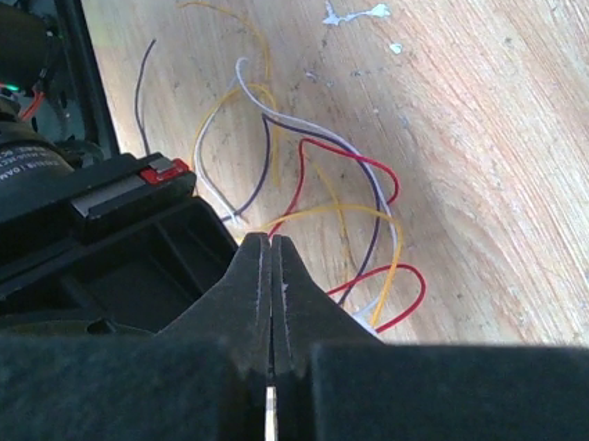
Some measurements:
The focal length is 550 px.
pixel (111,100) depth: 40.4 centimeters
pixel (93,261) z-depth: 18.3 centimeters
direct distance pixel (430,104)–pixel (111,100): 24.9 centimeters
far object pixel (162,193) vs pixel (430,104): Pixel (430,104)
